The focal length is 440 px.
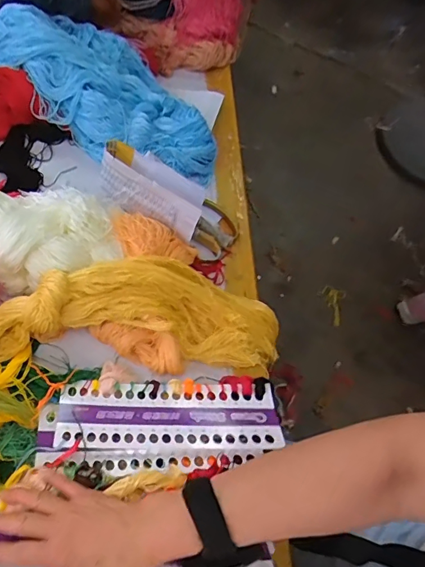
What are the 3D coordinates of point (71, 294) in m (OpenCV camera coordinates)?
(-0.163, 0.015, 0.482)

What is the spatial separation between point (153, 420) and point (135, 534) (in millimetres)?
146

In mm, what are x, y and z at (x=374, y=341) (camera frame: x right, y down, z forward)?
(471, 193, 1494)

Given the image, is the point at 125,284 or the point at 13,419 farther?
the point at 125,284

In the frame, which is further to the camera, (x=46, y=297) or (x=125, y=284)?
(x=125, y=284)

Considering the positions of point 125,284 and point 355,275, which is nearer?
point 125,284

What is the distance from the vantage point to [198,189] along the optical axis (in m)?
0.57

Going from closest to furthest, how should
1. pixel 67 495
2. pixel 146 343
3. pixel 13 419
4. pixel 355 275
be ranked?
pixel 67 495, pixel 13 419, pixel 146 343, pixel 355 275

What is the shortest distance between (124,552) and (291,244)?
136.7cm

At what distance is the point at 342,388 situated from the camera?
1.32 m

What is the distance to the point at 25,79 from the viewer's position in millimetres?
629

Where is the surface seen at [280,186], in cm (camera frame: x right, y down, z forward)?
(21.7, -33.1, 173.2)

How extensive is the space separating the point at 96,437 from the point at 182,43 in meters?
0.69

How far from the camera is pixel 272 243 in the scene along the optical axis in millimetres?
1572

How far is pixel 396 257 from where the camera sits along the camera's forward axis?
71.66 inches

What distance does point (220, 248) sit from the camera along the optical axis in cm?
65.2

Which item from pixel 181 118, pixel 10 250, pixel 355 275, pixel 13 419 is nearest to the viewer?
pixel 13 419

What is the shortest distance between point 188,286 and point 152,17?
0.54 meters

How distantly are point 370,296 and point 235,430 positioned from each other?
4.202 feet

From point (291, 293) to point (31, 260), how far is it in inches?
43.38

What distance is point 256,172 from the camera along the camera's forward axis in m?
1.74

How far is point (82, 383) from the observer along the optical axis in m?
0.49

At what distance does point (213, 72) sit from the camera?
85.7 centimetres
